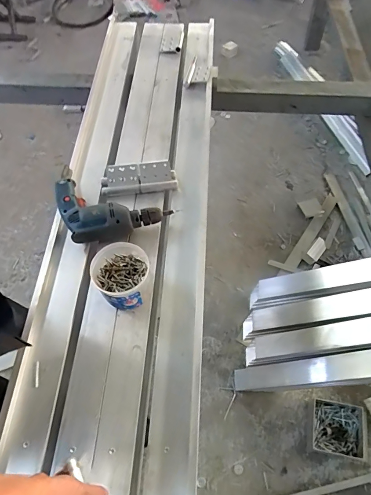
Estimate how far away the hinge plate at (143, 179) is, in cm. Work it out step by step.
Endpoints: (100, 182), (175, 175)
Physical size ≈ 19.4 cm
Apparent size = √((175 - 100)² + (182 - 175)²) = 75 px
Focal length ≈ 340 px
Depth = focal length · physical size / apparent size = 340 · 19.4 / 75 = 87.9 cm
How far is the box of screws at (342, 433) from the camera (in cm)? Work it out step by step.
Endpoints: (338, 402), (339, 456)
Physical size ≈ 17.4 cm
Apparent size = √((339 - 338)² + (456 - 402)²) = 54 px
Depth = focal length · physical size / apparent size = 340 · 17.4 / 54 = 109.6 cm
